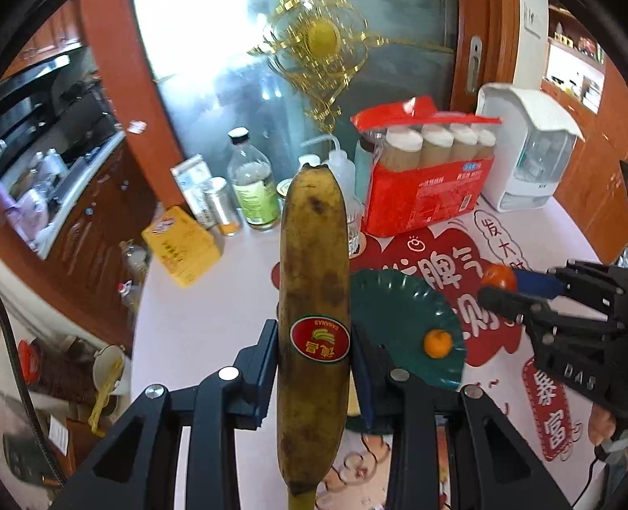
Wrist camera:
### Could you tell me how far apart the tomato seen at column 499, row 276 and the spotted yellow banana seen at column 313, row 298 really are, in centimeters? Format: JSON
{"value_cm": 13.3}

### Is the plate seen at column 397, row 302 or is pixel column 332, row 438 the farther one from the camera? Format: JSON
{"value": "plate seen at column 397, row 302"}

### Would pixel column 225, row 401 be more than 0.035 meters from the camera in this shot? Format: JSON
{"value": true}

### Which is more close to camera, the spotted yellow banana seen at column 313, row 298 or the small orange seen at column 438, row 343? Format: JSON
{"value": "spotted yellow banana"}

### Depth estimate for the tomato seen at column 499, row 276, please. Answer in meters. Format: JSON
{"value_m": 0.136}

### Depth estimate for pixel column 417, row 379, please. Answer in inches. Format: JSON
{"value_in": 2.8}

